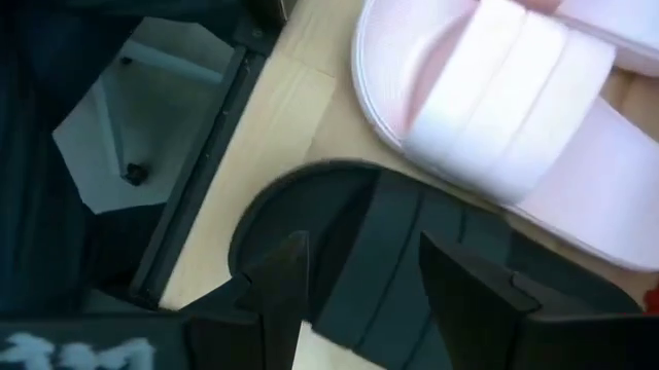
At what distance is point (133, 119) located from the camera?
93.6cm

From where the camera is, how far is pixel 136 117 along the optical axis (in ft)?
3.075

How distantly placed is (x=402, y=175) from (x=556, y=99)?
0.081m

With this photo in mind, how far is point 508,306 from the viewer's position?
6.1cm

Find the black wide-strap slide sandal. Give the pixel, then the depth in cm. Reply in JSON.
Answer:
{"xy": [396, 261], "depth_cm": 15.9}

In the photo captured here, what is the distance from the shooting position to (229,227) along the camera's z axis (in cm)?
20.4

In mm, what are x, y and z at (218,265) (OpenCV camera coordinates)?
(-68, 48, 203)

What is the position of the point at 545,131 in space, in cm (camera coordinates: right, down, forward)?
(10.2, -2.6, 15.8)

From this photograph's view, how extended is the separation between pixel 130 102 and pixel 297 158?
932 millimetres

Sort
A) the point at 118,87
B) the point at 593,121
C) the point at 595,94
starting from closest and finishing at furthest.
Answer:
1. the point at 595,94
2. the point at 593,121
3. the point at 118,87

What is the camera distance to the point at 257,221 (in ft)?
0.570

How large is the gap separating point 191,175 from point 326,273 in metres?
0.102

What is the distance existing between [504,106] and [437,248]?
0.107 meters

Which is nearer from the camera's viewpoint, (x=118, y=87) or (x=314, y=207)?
(x=314, y=207)

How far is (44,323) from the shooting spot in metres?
0.035

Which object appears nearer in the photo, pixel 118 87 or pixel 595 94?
pixel 595 94

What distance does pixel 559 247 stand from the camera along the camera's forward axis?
0.714 feet

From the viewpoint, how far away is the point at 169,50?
0.927 metres
